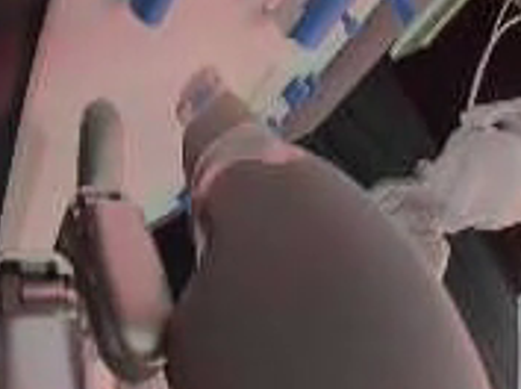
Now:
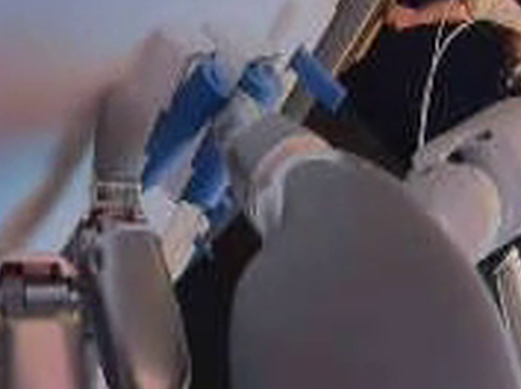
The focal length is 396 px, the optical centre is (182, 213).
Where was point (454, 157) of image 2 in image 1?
[497, 125]
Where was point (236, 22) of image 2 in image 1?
out of view
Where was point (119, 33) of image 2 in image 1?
out of view
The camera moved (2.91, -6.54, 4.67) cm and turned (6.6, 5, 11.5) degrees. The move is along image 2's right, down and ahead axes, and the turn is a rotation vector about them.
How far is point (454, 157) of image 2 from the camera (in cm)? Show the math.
In image 1: (497, 125)
Lens distortion: too large to triangulate
Estimated depth ≈ 34.8 cm
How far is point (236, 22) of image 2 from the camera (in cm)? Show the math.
In image 1: out of view, so can't triangulate
Estimated depth ≈ 16.7 cm
